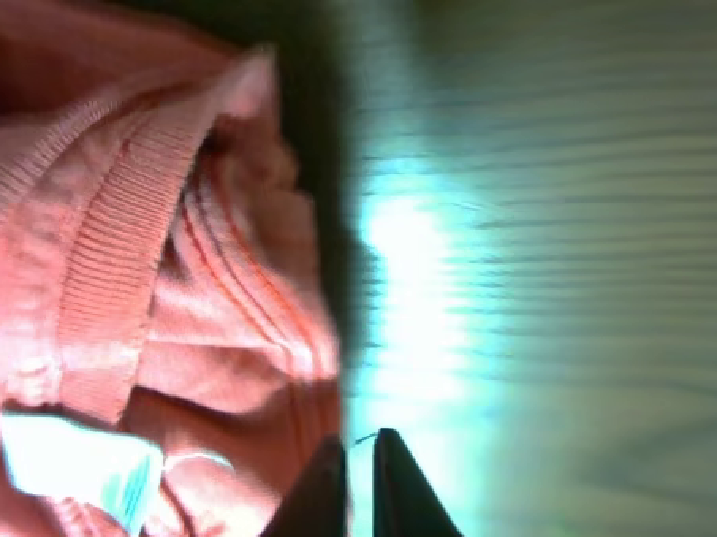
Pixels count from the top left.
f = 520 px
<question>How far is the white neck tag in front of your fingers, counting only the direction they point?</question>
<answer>1.9 cm</answer>
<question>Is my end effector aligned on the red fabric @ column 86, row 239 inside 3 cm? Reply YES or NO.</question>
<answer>NO</answer>
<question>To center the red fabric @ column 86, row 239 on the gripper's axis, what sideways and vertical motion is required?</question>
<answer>left 4.5 cm, up 4.2 cm</answer>
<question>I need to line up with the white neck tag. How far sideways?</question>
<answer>left 6.6 cm</answer>
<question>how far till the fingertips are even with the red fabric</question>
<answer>0.9 cm</answer>
